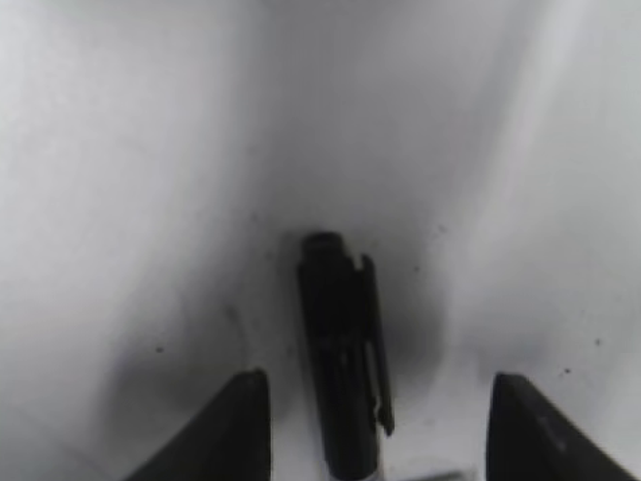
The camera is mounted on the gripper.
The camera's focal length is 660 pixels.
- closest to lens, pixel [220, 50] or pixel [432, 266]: pixel [220, 50]
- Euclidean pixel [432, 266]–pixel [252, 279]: 4 cm
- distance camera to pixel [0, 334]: 13 cm
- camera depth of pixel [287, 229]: 13 cm
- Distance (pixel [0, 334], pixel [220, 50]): 7 cm
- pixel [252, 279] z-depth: 13 cm
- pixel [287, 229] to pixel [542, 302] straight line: 6 cm
